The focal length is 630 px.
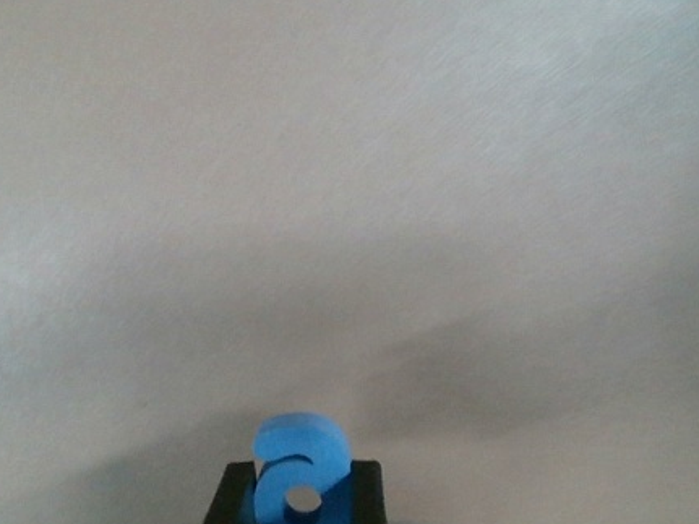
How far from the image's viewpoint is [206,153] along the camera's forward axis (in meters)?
0.20

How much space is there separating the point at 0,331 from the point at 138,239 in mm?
57

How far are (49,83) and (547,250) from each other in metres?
0.17

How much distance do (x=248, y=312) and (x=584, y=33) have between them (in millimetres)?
133

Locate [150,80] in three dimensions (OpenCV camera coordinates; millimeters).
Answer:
(-62, -57, 195)

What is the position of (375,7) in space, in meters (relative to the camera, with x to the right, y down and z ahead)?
(0.008, -0.077, 0.189)

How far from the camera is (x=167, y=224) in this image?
7.85 inches

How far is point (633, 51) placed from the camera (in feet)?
0.61

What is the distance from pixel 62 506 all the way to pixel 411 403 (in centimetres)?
12.4

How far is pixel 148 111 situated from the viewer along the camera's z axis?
196mm

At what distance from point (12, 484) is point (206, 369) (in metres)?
0.08

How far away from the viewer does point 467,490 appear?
0.20 m

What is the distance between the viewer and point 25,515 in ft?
0.70

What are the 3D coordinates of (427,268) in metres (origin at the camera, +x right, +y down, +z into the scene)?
(0.024, 0.002, 0.197)

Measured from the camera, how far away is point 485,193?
7.62 inches

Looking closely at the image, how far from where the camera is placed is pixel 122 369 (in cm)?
20.5

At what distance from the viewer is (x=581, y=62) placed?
0.19 m

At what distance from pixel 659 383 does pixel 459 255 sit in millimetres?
75
